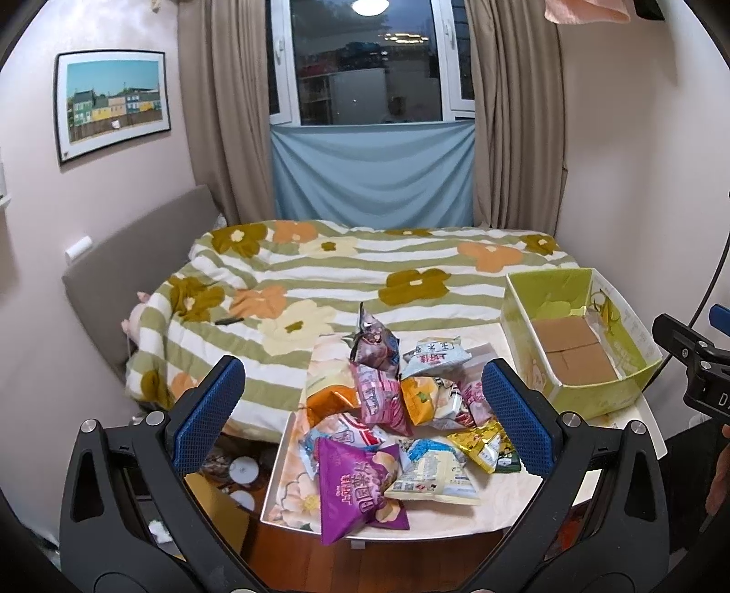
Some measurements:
What's the difference between how far point (317, 57) is and how far point (456, 267) is from the camera in centimetres? A rough figure will do.
approx. 22 cm
In three-dimensional space, how far apart are point (564, 234) and the snack bags at (392, 424) in centimetres? A rough figure will do.
approx. 163 cm
If you measured straight from point (335, 305) to point (452, 272) with a ruler, what would you get in centimetres? A rough figure will do.
approx. 50 cm
Looking at this photo, what's the depth of point (335, 305) in centimetres? A rough figure will do.
approx. 105 cm
I'd like the distance from the camera to the snack bags at (392, 424). (in centimetres) A rough figure will do.
approx. 39 cm
depth of point (254, 289)
(in centimetres) A rough figure will do.
approx. 116 cm
